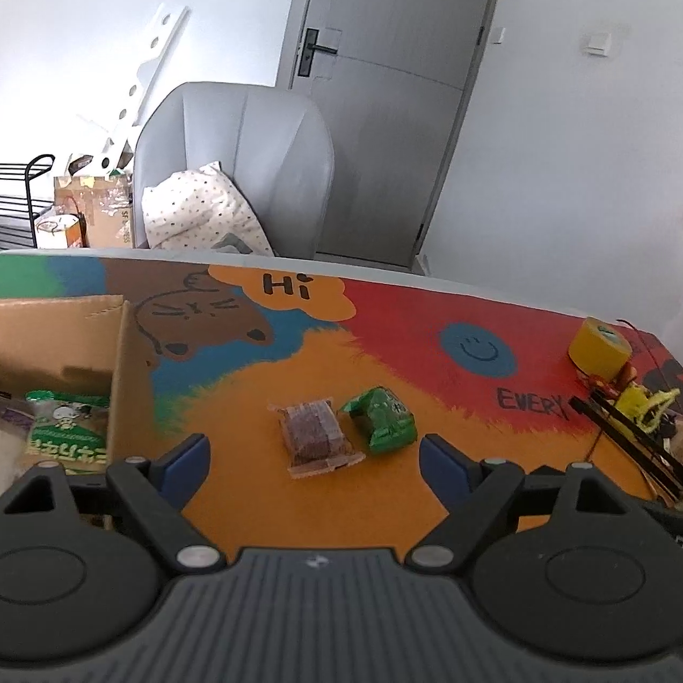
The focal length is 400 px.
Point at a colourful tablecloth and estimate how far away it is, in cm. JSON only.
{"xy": [267, 501], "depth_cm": 24.3}
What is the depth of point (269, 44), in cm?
136.1
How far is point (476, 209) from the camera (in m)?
1.499
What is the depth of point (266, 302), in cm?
40.6
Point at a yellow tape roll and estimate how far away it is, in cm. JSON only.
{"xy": [598, 349], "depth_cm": 40.1}
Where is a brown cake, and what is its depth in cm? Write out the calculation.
Pixel: (318, 434)
Edges: (315, 401), (328, 471)
Size in the image = √((328 - 315)² + (471 - 401)²) = 71 px
Actual size ≈ 5.0 cm
Depth = focal length · actual size / size in the image = 400 · 5.0 / 71 = 28.2 cm
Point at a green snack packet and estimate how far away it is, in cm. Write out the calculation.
Pixel: (381, 421)
Edges: (363, 392), (401, 449)
Size in the image = √((401 - 363)² + (449 - 392)²) = 69 px
Actual size ≈ 5.1 cm
Depth = focal length · actual size / size in the image = 400 · 5.1 / 69 = 29.6 cm
